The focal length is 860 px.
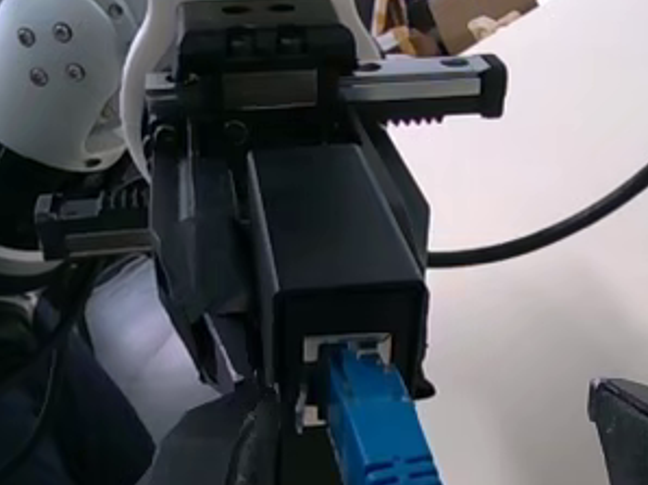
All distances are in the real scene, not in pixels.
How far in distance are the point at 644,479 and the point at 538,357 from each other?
24.1 centimetres

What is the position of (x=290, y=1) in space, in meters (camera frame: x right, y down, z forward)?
(-0.006, -0.046, 0.172)

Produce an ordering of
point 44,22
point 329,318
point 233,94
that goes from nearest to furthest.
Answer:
point 329,318 → point 233,94 → point 44,22

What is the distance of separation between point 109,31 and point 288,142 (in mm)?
97

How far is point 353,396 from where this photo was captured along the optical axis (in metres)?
0.098

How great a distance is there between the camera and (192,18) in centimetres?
16.5

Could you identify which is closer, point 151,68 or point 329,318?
point 329,318

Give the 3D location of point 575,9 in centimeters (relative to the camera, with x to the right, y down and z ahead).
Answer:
(16.7, -15.3, 58.1)

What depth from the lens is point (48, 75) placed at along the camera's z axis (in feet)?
0.795

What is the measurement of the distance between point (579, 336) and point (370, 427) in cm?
24.3

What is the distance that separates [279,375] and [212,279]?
0.023m

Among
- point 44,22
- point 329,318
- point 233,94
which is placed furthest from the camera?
point 44,22

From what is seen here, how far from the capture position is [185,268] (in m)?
0.132

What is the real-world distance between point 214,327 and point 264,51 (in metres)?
0.059

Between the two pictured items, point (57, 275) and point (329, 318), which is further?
point (57, 275)

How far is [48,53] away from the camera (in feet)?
0.788

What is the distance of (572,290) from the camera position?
1.116 feet

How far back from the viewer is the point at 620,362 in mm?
295

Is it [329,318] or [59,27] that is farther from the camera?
[59,27]

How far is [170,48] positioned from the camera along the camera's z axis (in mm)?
176

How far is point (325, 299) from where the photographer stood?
104mm

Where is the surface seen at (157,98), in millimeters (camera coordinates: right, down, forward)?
(-30, -26, 161)
